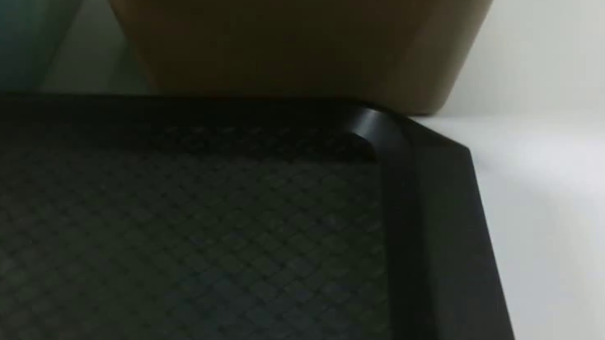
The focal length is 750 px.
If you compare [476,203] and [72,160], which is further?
[72,160]

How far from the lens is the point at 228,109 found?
1.359 feet

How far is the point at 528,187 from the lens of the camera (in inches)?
14.86

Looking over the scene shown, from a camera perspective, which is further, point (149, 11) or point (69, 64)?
point (69, 64)

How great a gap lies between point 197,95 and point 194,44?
0.039 meters

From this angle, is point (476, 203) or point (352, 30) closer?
point (476, 203)

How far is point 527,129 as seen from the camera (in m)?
0.417

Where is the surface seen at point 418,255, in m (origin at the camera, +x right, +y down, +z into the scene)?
(0.047, 0.035, 0.302)

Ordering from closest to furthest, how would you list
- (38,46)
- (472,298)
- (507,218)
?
(472,298) → (507,218) → (38,46)

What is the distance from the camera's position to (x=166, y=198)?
0.365m

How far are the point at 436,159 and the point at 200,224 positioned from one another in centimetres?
11.3

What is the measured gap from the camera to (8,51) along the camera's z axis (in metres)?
0.412

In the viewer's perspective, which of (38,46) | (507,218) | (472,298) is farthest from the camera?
(38,46)

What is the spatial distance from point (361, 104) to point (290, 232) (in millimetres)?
101

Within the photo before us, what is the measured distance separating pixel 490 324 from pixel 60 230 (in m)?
0.199

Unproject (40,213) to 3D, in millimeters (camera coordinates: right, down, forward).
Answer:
(-125, 21, 355)

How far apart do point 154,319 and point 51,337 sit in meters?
0.041

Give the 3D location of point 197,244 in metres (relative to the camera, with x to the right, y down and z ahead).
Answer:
(-0.048, 0.034, 0.338)

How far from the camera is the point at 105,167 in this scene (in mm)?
385

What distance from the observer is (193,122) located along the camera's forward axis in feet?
1.359

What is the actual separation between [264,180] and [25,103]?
0.476 feet

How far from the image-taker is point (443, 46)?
1.270 ft

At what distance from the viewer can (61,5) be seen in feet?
1.478
